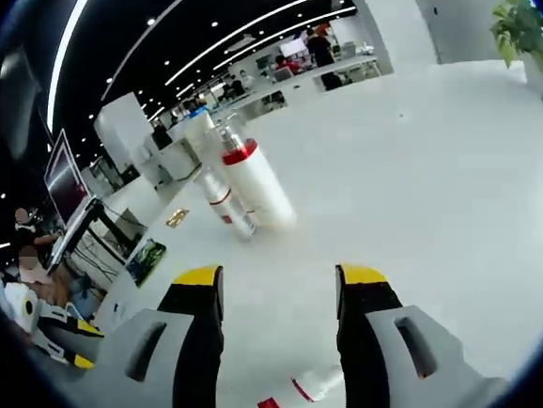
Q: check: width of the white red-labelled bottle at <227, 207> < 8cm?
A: yes
